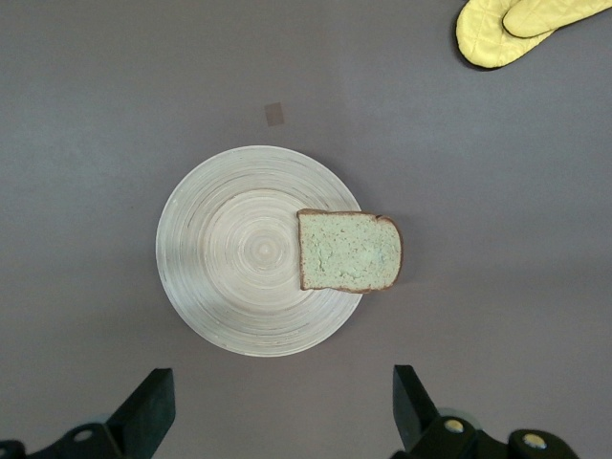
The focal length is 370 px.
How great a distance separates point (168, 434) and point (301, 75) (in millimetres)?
602

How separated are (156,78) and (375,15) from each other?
31.8 cm

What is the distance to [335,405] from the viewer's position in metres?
0.591

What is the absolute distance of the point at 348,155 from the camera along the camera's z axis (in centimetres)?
53.4

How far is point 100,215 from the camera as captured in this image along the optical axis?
0.554 m

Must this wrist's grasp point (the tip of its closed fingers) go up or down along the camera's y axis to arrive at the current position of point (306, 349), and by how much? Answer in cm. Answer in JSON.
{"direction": "down", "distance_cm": 11.9}

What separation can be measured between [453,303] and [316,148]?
31.0 centimetres

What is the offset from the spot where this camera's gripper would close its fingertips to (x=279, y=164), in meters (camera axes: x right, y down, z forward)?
(-0.030, -0.156, 0.342)

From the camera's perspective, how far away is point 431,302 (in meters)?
0.561

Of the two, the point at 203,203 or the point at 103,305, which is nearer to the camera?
the point at 203,203

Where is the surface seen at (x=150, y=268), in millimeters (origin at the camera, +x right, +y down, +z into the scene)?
(-243, 53, 567)

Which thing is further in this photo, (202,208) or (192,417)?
(192,417)

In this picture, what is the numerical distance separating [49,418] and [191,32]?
648mm

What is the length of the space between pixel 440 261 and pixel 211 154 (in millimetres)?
372

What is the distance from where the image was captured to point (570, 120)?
0.515 metres

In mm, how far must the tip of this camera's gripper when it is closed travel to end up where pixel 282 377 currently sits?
455

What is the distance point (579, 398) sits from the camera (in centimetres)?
57.6

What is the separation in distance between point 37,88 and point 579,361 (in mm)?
904

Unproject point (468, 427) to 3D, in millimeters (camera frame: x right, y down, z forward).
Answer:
(44, 54, 103)

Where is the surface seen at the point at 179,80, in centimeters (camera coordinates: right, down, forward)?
(-18.4, -21.7, 52.2)

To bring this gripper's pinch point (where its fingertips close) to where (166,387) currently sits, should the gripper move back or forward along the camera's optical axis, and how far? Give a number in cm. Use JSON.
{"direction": "back", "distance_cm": 1.9}

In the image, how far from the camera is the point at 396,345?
0.573 metres

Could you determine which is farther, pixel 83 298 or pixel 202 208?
pixel 83 298

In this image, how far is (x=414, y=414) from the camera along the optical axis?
0.377 feet

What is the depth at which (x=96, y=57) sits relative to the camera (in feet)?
1.702
